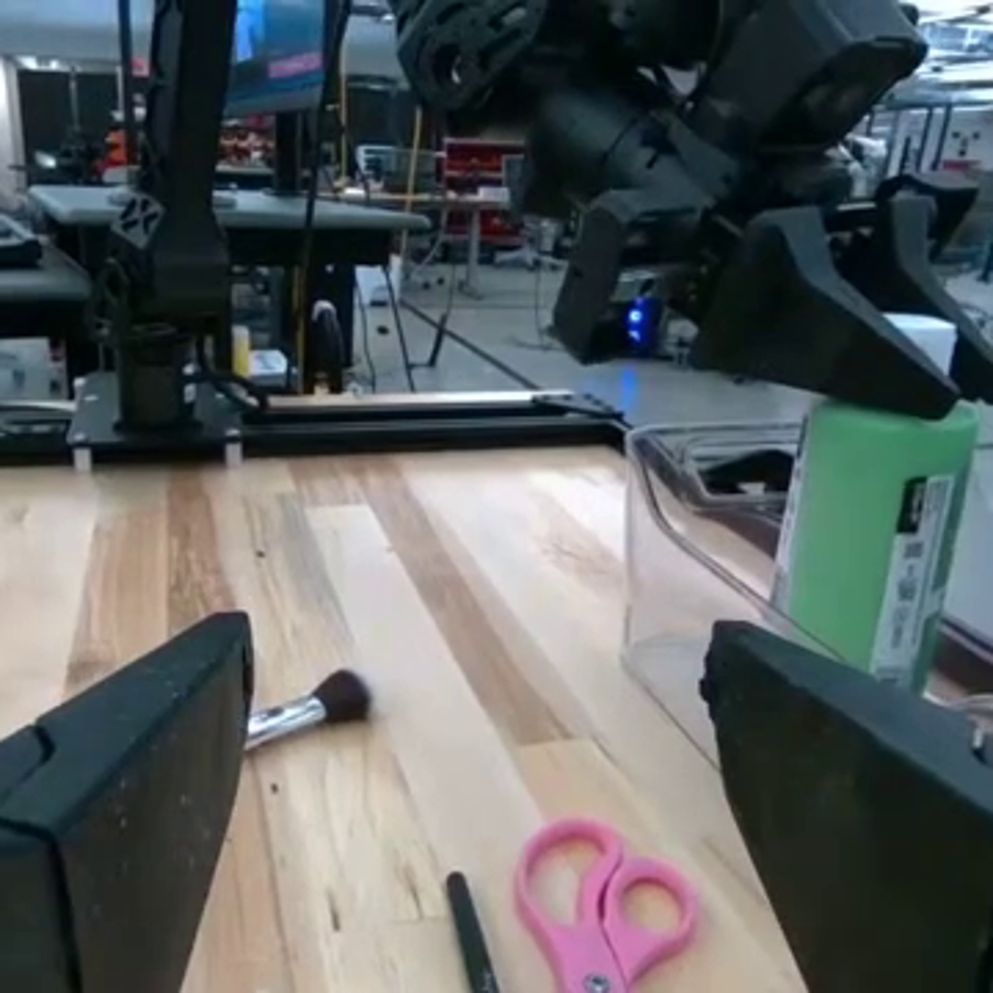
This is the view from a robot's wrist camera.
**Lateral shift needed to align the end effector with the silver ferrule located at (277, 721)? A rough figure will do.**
left 6 centimetres

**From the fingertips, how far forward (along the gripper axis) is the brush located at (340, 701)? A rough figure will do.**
22 centimetres

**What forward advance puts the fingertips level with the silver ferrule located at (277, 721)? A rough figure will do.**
21 centimetres

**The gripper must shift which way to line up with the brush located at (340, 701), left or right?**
left

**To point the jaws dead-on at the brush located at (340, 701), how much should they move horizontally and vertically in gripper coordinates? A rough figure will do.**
left 3 centimetres, down 15 centimetres

